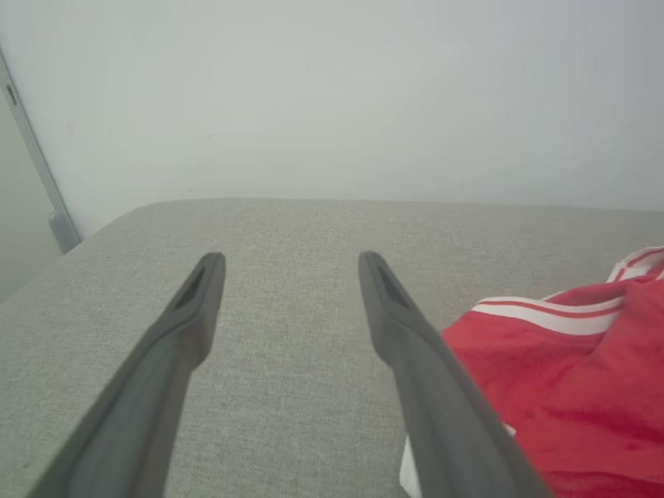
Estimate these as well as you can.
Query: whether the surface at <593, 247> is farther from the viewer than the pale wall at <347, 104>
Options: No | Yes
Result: No
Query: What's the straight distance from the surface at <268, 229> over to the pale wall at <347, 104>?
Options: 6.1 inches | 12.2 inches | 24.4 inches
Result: 12.2 inches
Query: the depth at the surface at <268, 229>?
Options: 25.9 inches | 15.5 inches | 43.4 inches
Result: 15.5 inches
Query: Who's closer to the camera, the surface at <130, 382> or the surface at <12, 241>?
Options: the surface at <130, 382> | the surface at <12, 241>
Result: the surface at <130, 382>
